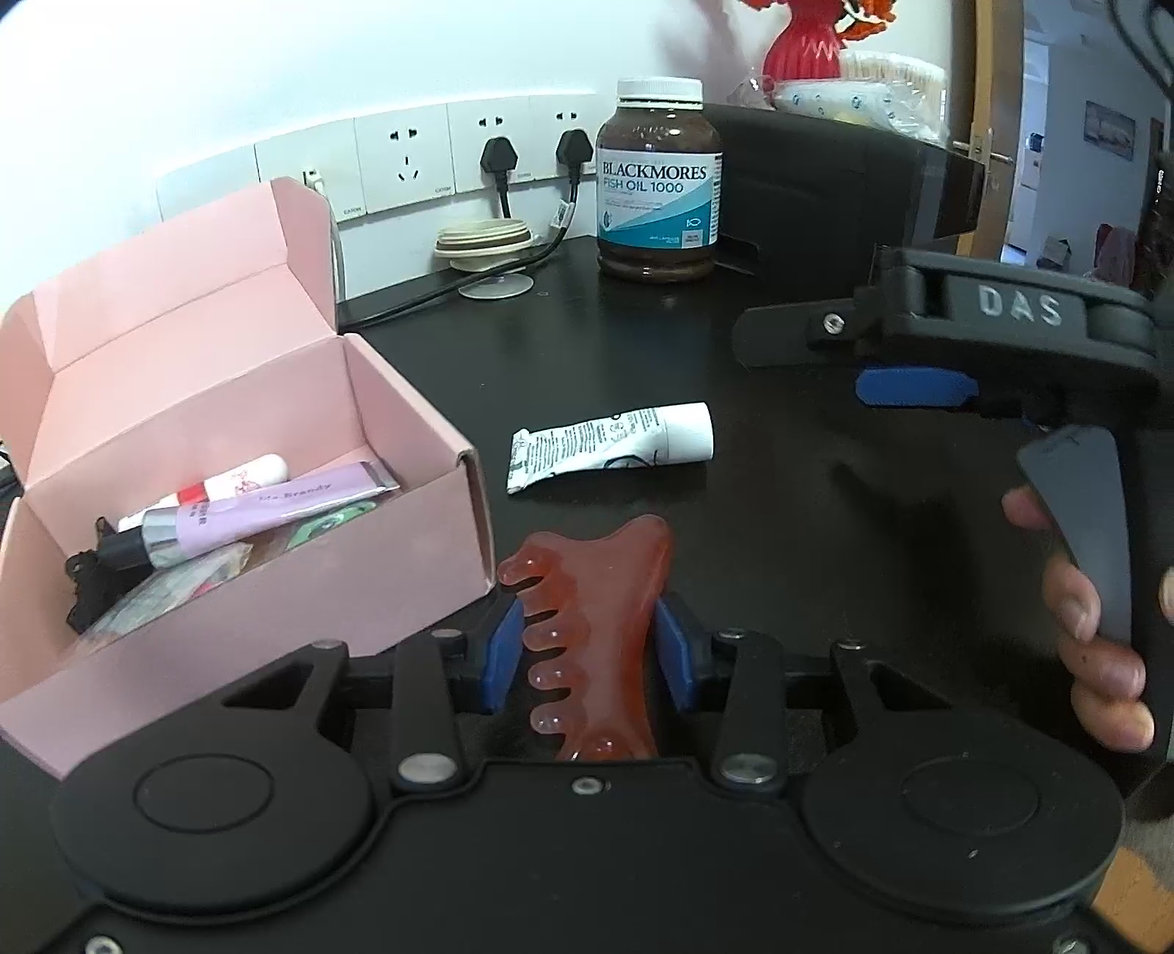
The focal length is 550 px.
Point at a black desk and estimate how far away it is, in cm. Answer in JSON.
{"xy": [734, 529], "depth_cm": 20.2}
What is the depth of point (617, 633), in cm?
13.5
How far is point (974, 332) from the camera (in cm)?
8.9
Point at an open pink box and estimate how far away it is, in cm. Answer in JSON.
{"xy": [412, 566], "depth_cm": 15.0}
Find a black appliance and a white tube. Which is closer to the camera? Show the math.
Black appliance: pixel (830, 191), depth ≈ 35.1 cm
White tube: pixel (617, 445), depth ≈ 21.9 cm
Compare the depths: 21.9 < 35.1
Answer: white tube
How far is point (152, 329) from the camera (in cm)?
22.1
